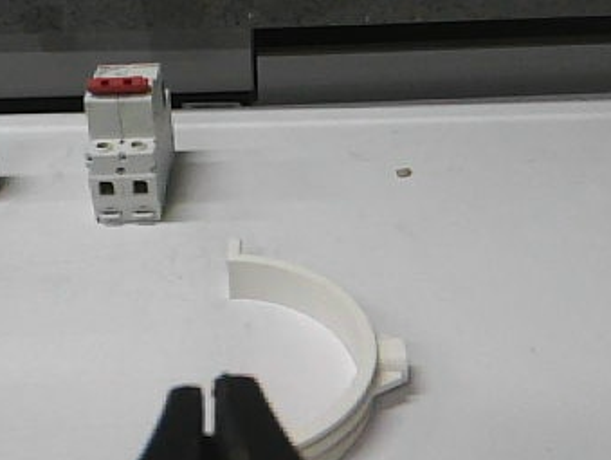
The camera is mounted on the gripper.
[request] If you measured from the camera, would the spot at pixel (190,403) or the spot at pixel (547,336) be closer?
A: the spot at pixel (190,403) B: the spot at pixel (547,336)
[reply] A: the spot at pixel (190,403)
[request] The spot at pixel (0,96) and the spot at pixel (116,303): which of them is farther from the lens?
A: the spot at pixel (116,303) B: the spot at pixel (0,96)
[reply] B: the spot at pixel (0,96)
[request] Give me the depth of the spot at pixel (71,177).
A: 40.3 in B: 19.6 in
[reply] B: 19.6 in
[request] Could you estimate how far the spot at pixel (199,184) is from the camera?
A: 11.6 in B: 7.0 in C: 19.3 in
[reply] C: 19.3 in
